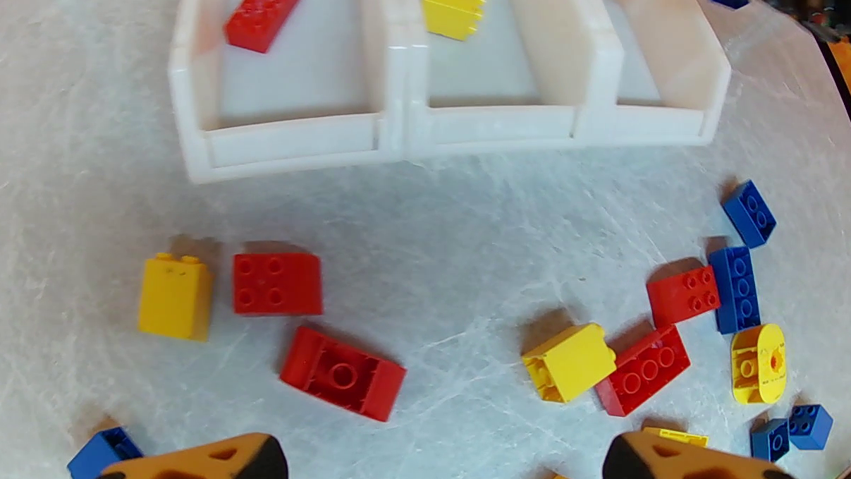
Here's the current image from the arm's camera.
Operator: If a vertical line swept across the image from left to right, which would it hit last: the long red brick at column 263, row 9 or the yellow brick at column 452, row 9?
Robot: the yellow brick
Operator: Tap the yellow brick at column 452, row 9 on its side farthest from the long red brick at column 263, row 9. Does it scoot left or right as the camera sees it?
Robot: left
